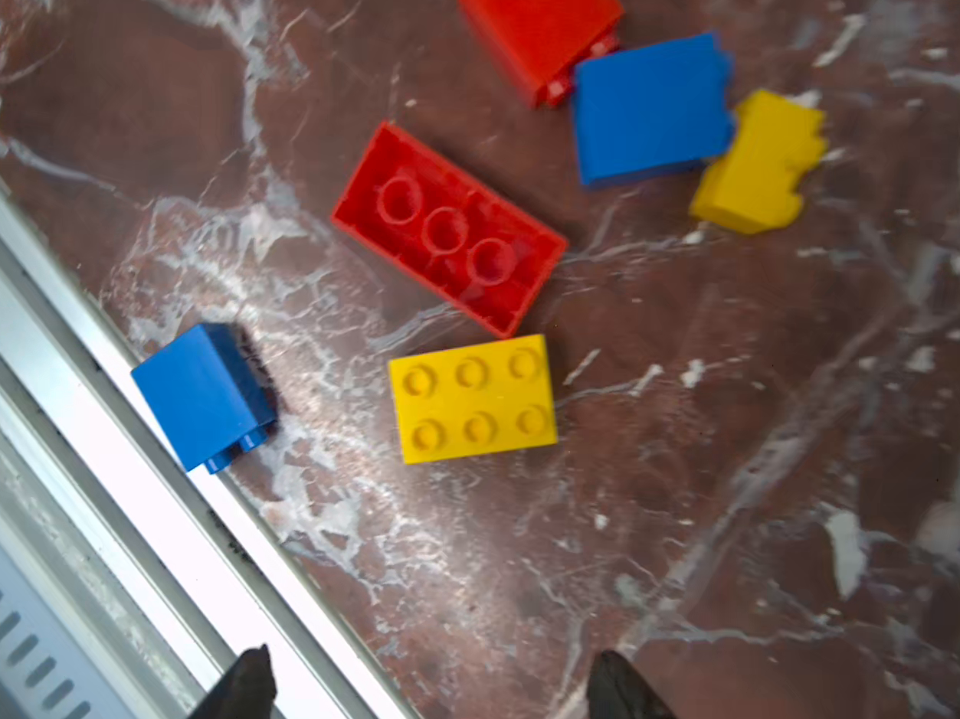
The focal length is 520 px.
**Question:** In image pixels, stepping by dx = x of the blue brick at column 204, row 395 minus x of the yellow brick at column 475, row 398 moves you which way, left or right?
**Answer:** left

**Question:** When the yellow brick at column 475, row 398 and the blue brick at column 204, row 395 are slid together sideways, which edge of the blue brick at column 204, row 395 makes contact, left or right?
**Answer:** right

